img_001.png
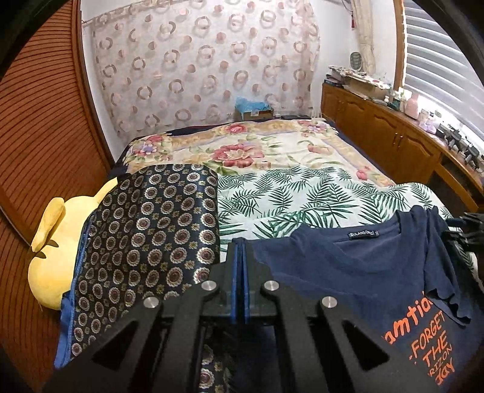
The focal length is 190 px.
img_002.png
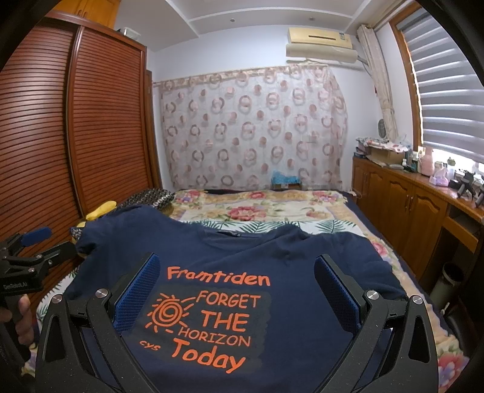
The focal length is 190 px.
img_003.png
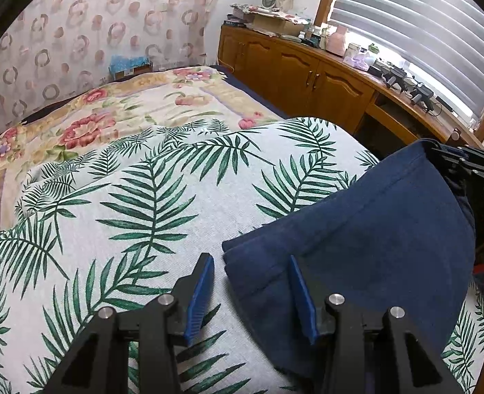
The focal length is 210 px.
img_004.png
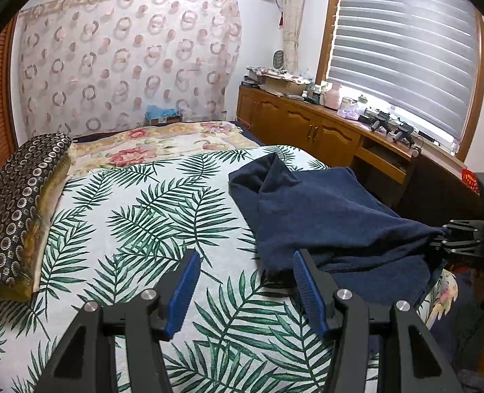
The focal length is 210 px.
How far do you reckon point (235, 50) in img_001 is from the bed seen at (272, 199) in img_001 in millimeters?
Close to 1623 millimeters.
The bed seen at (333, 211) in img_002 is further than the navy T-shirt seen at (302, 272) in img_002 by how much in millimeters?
That's about 844 millimeters.
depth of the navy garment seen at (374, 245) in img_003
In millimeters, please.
Somewhere near 127 millimeters.
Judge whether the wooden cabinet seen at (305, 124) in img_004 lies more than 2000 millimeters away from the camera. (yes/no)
No
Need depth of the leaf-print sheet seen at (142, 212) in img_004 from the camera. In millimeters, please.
It's 268 millimeters away.
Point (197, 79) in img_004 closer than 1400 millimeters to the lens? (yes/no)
No
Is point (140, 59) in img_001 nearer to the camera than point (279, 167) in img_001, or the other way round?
Point (279, 167) in img_001 is nearer.
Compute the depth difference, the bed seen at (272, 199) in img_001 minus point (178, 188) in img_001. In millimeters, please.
Roughly 371 millimeters farther from the camera.
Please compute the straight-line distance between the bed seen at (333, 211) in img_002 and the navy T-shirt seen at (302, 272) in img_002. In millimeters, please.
The distance is about 999 millimeters.
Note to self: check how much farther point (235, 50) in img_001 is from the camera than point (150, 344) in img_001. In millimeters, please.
Depth difference is 1286 millimeters.
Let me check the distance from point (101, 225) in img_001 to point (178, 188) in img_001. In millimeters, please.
Around 109 millimeters.
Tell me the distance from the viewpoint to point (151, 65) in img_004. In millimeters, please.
Looks like 1536 millimeters.
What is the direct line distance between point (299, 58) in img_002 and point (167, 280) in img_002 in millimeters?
Just about 2416 millimeters.
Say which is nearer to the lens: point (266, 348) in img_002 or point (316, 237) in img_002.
The nearer one is point (266, 348) in img_002.
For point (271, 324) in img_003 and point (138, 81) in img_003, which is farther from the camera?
Probably point (138, 81) in img_003.
